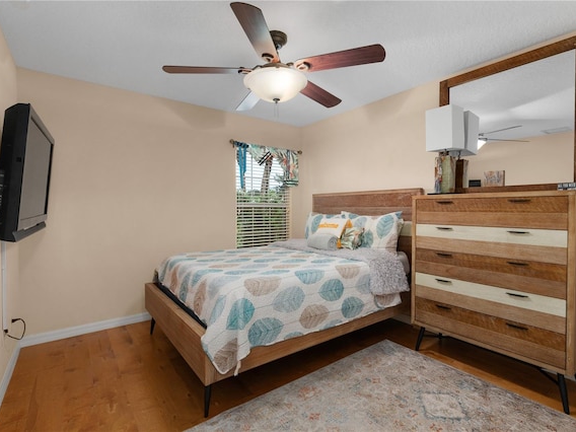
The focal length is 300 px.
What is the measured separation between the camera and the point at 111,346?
2.69m

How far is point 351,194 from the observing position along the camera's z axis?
3.69m

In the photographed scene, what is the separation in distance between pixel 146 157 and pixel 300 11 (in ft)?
7.45

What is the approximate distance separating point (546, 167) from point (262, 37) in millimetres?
2208

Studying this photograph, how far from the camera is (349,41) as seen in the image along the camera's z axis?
7.36ft

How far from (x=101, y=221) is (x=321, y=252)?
2.25 metres

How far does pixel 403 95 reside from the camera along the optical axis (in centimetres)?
318

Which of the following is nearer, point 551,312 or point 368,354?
point 551,312

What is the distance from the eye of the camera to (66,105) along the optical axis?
291 centimetres

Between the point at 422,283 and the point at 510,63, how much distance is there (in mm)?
1904

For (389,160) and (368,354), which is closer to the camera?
(368,354)

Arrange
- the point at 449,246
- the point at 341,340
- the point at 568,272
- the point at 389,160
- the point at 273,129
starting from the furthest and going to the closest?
the point at 273,129 → the point at 389,160 → the point at 341,340 → the point at 449,246 → the point at 568,272

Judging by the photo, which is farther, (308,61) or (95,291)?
(95,291)

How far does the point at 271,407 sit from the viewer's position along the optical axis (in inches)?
70.7

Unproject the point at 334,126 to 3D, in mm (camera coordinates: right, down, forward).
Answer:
(634, -1223, 4065)

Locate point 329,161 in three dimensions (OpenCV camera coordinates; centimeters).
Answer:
(58, -76, 415)

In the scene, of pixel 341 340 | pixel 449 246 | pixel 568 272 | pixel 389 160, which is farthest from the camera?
pixel 389 160

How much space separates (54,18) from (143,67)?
713 millimetres

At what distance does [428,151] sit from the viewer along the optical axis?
9.08 ft

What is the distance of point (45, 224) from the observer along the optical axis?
262cm

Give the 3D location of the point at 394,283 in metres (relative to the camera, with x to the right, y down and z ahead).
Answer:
(0.92, 0.58, 2.55)

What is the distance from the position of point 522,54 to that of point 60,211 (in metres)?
4.21

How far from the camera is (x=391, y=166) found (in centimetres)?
331
